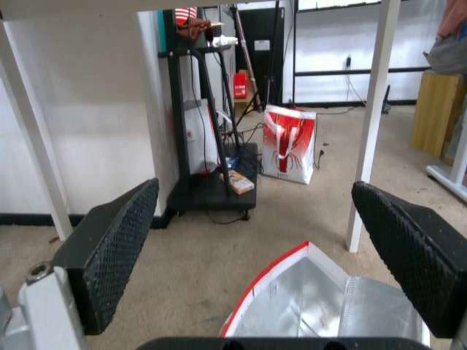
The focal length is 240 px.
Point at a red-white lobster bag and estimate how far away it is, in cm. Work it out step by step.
Position in the image: (289, 132)
Opposite edges: (263, 143), (313, 146)
Span in the image = √((313 − 263)² + (146 − 143)²) = 50 px
Physical span ≈ 27.2 cm
Distance = focal length × physical span ÷ span in the image = 240 × 27.2 ÷ 50 = 130.6 cm
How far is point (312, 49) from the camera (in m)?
2.64
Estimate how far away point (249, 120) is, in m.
2.32
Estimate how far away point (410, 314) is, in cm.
34.7
